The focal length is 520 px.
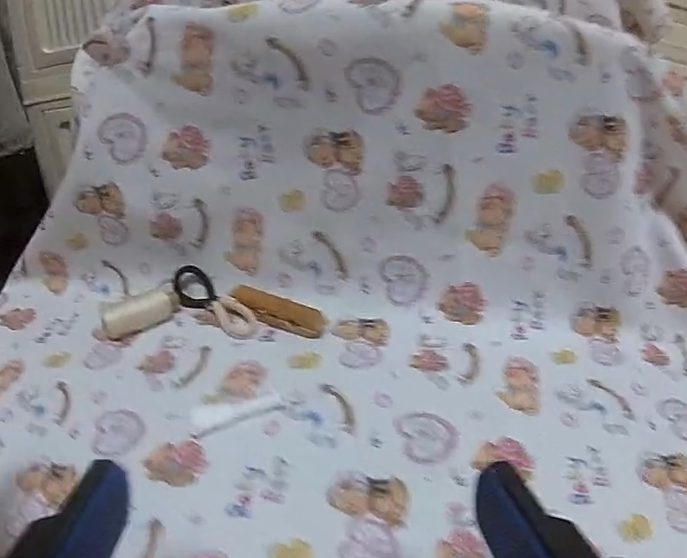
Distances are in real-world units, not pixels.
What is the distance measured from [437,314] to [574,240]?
0.10 m

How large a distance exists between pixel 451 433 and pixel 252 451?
0.10m

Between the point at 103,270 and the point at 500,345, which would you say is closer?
the point at 500,345

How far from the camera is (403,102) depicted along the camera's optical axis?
293 mm

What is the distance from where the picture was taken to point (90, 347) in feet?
1.04

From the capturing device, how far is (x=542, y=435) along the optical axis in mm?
253

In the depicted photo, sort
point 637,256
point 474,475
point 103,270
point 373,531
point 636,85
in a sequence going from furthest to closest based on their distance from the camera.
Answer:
point 103,270 > point 637,256 > point 636,85 > point 474,475 > point 373,531

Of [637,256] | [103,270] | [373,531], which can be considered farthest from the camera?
[103,270]

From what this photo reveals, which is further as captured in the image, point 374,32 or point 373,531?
point 374,32

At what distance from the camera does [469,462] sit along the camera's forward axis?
240 mm

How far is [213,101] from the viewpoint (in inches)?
12.15

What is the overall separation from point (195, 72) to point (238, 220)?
0.11 meters

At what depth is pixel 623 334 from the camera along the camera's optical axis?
1.069ft

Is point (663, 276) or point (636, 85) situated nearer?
point (636, 85)

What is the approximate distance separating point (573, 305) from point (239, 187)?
0.788 feet

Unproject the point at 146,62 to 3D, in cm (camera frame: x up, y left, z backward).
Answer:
(14.4, 12.4, -29.7)

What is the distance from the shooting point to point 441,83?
283 mm

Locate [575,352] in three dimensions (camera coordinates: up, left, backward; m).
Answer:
(-0.045, -0.154, -0.313)

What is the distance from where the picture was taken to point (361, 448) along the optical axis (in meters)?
0.25

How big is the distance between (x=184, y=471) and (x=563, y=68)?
0.30 m

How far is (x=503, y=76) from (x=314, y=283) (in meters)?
0.19

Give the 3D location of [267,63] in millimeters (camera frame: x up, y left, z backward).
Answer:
(131, 44, -290)

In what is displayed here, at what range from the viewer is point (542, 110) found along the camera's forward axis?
28.0 cm
